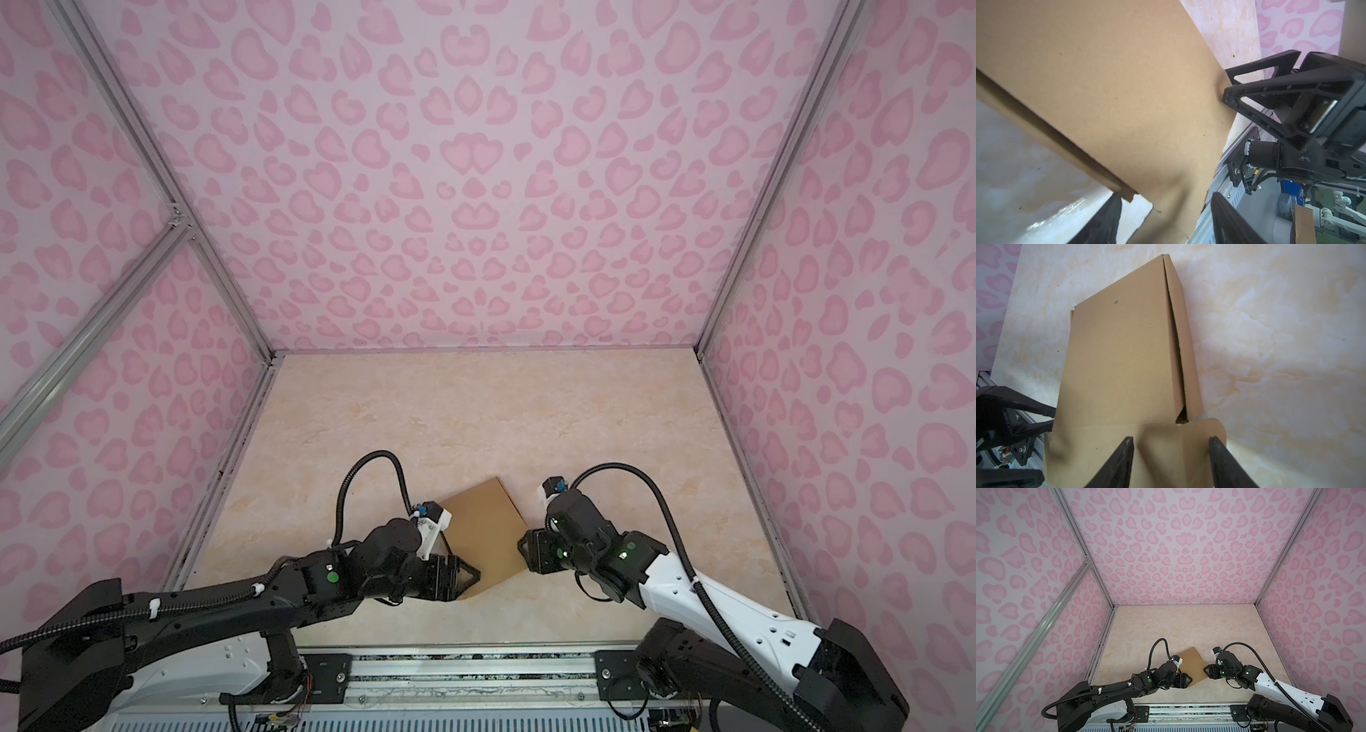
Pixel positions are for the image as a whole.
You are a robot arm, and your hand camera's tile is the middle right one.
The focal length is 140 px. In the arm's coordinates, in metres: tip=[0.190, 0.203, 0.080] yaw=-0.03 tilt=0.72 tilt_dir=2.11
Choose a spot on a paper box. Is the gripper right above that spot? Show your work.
Paper box: at (1123, 359)
Spot straight below the gripper: (1168, 444)
Offset right in the picture: about -0.045 m
Offset up in the picture: about 0.060 m
Picture right, in the arm's axes = (cos(yaw), sin(yaw)) = (cos(-0.03), sin(-0.03)) = (1.000, -0.030)
Picture up, in the arm's axes = (-sin(yaw), cos(yaw)) = (0.030, 1.000)
Move = offset right * picture right + offset up * picture up = -0.045 * (1.000, -0.030) + 0.060 * (0.030, 1.000) = (-0.043, 0.061) m
New position = tip + move = (0.190, 0.203) + (-0.043, 0.061) = (0.147, 0.264) m
Distance to move = sqrt((-0.043)^2 + 0.061^2) = 0.075 m
Lined up (within 0.02 m)? 0.075 >= 0.02, so no
